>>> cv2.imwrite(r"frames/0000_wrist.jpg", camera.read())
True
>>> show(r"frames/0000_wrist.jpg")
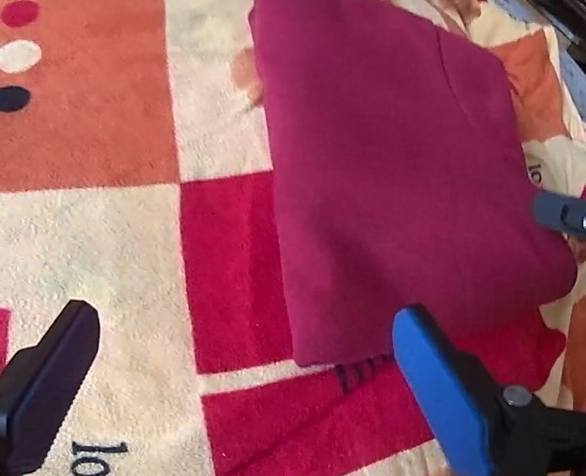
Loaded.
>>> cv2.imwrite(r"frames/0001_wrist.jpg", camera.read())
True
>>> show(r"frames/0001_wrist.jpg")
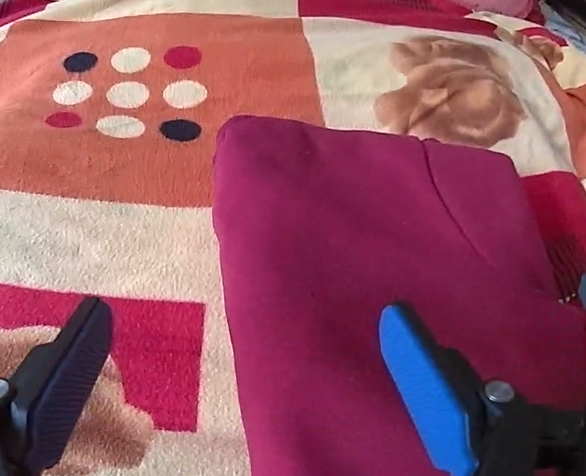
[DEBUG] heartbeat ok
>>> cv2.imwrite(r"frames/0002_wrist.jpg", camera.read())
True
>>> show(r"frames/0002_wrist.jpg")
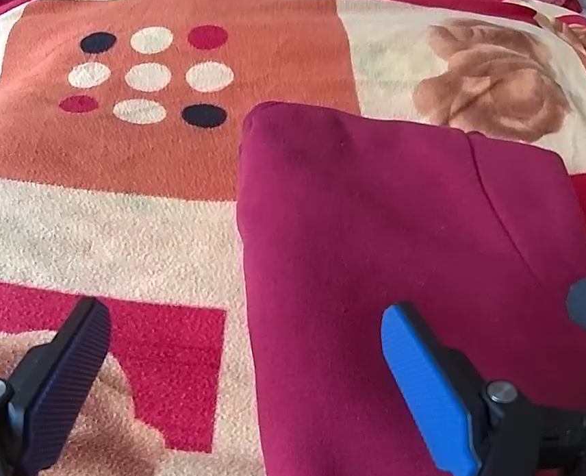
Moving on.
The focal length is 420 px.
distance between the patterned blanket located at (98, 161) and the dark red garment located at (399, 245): 8.3 in
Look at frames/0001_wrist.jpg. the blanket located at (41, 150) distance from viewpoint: 11.4 in
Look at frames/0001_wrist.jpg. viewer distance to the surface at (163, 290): 9.9 in
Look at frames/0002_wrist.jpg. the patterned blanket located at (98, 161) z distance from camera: 10.7 in
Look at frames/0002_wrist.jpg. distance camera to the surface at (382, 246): 7.9 in
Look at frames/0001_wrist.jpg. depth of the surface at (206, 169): 12.5 in
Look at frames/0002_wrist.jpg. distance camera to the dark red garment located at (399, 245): 7.9 in
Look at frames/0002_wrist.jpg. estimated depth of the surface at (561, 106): 12.9 in
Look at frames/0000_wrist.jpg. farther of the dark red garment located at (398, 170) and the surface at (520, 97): the surface at (520, 97)
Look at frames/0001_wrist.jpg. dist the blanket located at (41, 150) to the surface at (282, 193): 8.1 in
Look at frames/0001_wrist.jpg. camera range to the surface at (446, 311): 7.9 in
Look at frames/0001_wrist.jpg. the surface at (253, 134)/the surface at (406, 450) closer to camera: the surface at (406, 450)
